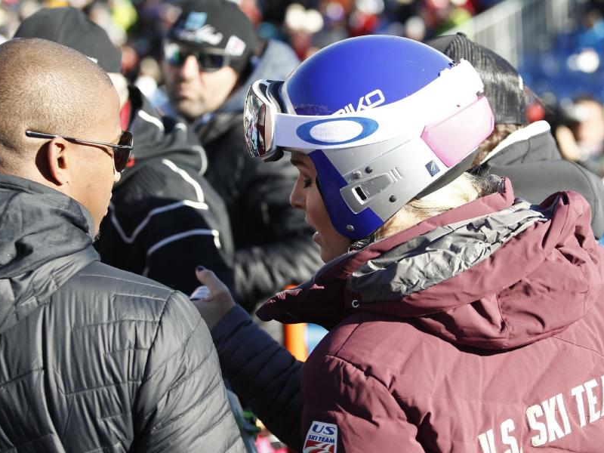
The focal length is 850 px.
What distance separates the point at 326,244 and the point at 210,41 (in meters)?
3.10

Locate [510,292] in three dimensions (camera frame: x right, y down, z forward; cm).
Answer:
(46, 15, 187)

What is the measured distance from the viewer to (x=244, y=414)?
2838 mm

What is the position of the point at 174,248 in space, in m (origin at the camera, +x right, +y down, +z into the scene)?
(-0.47, 0.08, 3.11)

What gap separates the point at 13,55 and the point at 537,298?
1307 mm

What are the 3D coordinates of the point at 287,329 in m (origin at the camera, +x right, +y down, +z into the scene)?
(-0.08, 0.53, 4.39)

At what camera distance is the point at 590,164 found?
5718 mm

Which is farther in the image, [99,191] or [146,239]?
[146,239]

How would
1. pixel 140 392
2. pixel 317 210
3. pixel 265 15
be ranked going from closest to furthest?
pixel 140 392
pixel 317 210
pixel 265 15

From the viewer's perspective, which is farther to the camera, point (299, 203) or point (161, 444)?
point (299, 203)

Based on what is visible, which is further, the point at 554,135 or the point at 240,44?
the point at 554,135

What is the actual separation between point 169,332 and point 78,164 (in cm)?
48

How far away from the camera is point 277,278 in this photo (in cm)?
427

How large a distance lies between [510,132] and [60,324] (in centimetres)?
164

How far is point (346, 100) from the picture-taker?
2139 mm

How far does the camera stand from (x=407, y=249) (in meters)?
1.93

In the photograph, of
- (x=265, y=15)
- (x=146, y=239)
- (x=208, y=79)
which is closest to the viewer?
(x=146, y=239)

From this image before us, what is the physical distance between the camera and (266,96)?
2313 mm

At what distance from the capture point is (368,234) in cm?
220

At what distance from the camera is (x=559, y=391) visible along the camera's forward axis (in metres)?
1.90

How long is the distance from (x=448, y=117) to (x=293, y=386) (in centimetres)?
89

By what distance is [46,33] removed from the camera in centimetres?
352

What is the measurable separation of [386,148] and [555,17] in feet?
47.8
